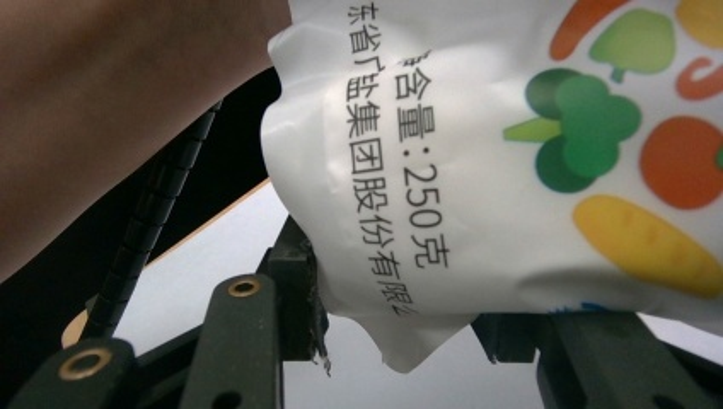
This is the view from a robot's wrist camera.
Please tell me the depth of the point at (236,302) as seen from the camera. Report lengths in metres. 0.068
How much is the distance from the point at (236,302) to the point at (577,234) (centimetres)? 5.9
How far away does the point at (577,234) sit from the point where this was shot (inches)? 2.3
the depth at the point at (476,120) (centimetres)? 5.8
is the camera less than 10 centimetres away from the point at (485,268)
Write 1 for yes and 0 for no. 1
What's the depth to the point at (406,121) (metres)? 0.062
